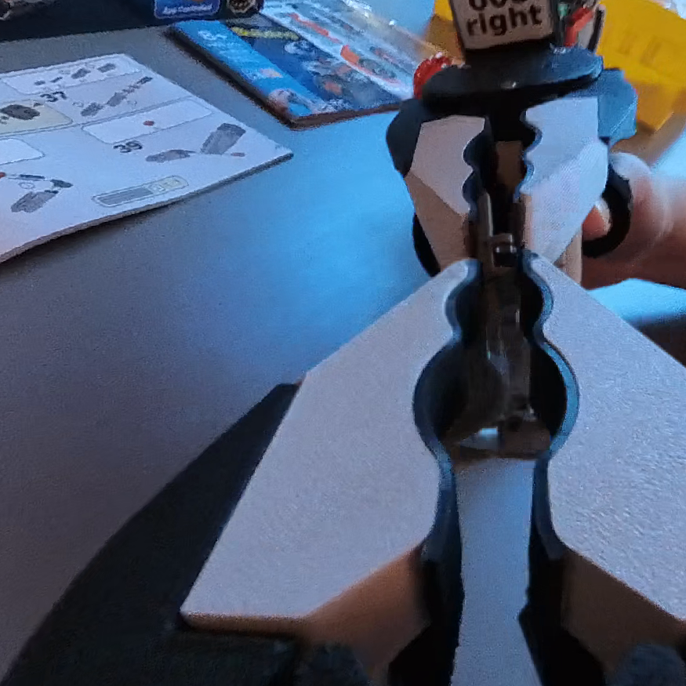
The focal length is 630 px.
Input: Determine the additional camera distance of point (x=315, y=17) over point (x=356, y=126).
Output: Approximately 11.7 centimetres
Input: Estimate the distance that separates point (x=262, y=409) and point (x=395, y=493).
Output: Approximately 2.7 centimetres
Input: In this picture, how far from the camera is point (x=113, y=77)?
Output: Approximately 39.3 centimetres
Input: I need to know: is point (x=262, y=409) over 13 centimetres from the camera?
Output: No
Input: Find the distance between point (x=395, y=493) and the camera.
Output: Approximately 7.9 centimetres
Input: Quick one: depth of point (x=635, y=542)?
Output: Approximately 6.6 centimetres
